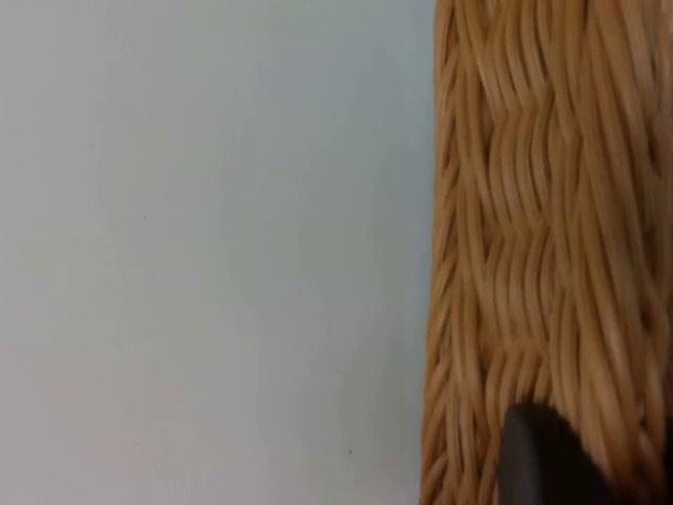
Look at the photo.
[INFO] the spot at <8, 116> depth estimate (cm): 19.3
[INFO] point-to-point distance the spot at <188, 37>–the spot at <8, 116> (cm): 6.2
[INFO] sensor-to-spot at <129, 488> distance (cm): 20.0
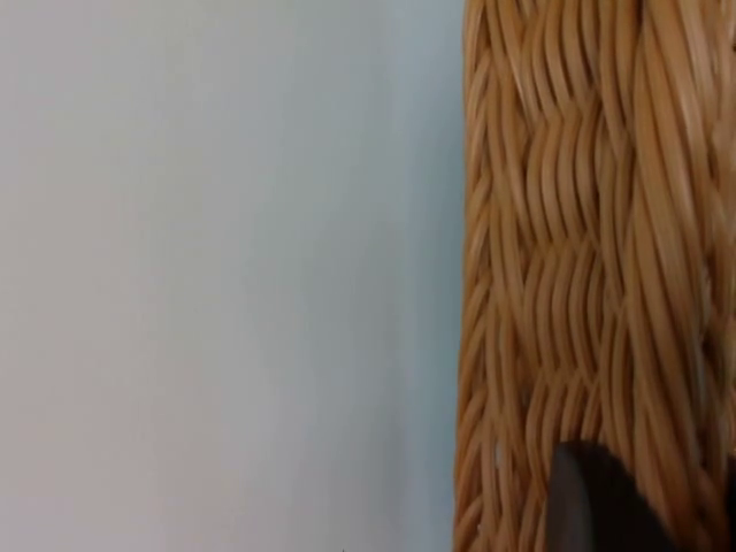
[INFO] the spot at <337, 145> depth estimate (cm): 30.8
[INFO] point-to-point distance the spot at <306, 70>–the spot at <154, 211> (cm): 9.8
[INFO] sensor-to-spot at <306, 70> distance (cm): 30.0
